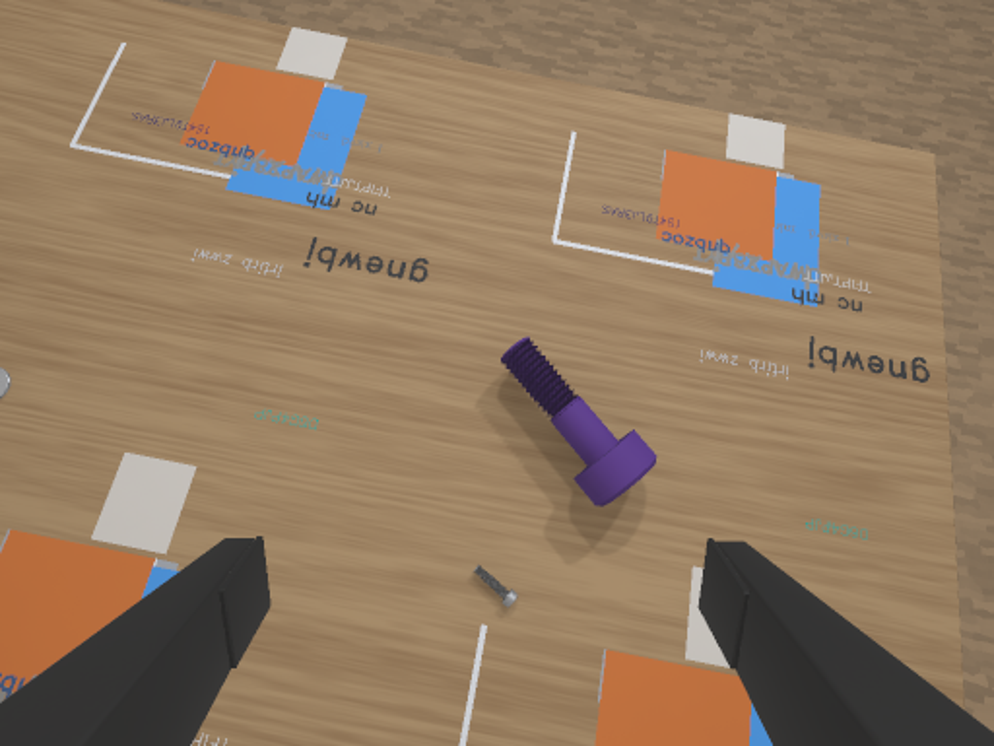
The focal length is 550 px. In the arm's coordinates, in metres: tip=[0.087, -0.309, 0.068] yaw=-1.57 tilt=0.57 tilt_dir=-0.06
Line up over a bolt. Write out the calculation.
Bolt: pixel (497, 587)
Going straight down, the gripper lands at: (475, 552)
Offset right in the image ~ 0.010 m
Offset up in the image ~ -0.015 m
Image right, in the arm's axes = (cos(yaw), sin(yaw)) = (cos(-1.57), sin(-1.57)) = (0.001, -1.000)
Image up, in the arm's axes = (-sin(yaw), cos(yaw)) = (1.000, 0.001)
Move = offset right * image right + offset up * image up = 0.010 * (0.001, -1.000) + (-0.015) * (1.000, 0.001) = (-0.015, -0.010) m
Goal = tip + move = (0.087, -0.309) + (-0.015, -0.010) = (0.072, -0.319) m
Length of the move = sqrt((-0.015)**2 + (-0.010)**2) = 0.018 m
Lined up to begin with (within 0.02 m)? 0.018 < 0.02, so yes
